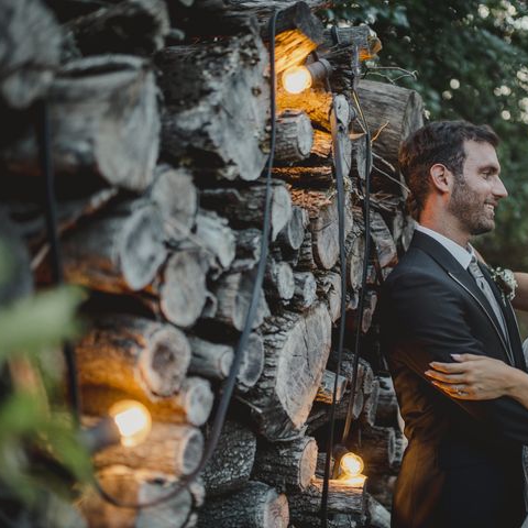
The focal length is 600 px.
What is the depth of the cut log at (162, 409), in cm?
150.6
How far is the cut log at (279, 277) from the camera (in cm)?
206.2
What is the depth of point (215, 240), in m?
1.668
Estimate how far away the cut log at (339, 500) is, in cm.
261.7
